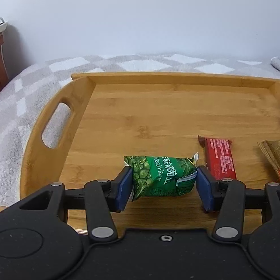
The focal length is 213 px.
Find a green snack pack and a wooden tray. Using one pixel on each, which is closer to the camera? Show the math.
Green snack pack: pixel (162, 174), depth ~ 13.7 cm
Wooden tray: pixel (82, 116), depth ~ 26.0 cm
Depths: 13.7 < 26.0
Answer: green snack pack
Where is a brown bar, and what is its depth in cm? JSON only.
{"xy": [220, 157], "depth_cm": 19.4}
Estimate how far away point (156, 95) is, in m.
0.31
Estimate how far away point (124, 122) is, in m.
0.26
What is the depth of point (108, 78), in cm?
32.4
